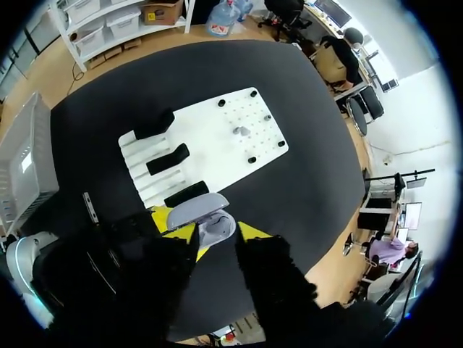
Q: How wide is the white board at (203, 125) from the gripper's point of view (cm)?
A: 15.7 cm
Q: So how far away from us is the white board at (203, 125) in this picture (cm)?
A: 25.9 cm
